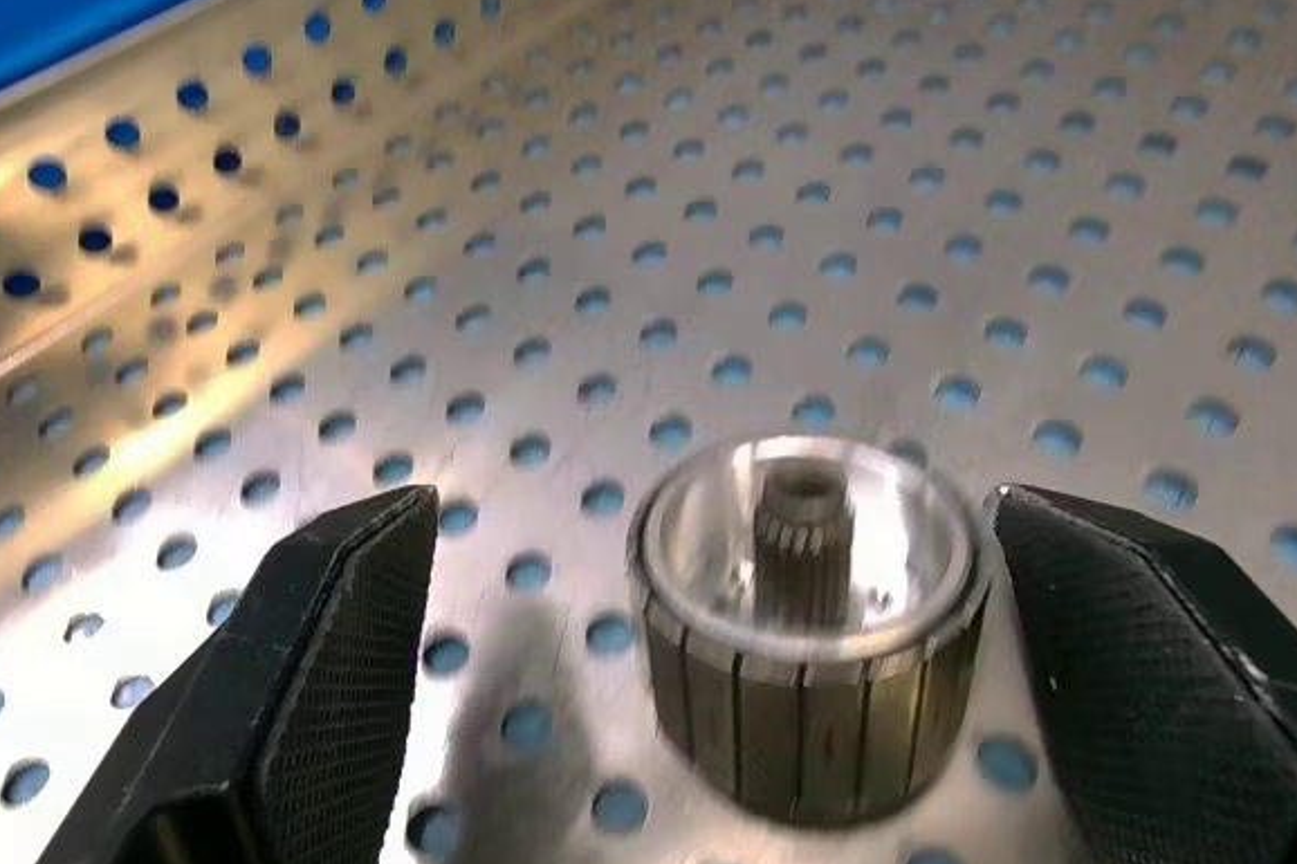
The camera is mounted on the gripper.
<question>The metal roller @ <815, 575> width?</question>
<answer>36 mm</answer>
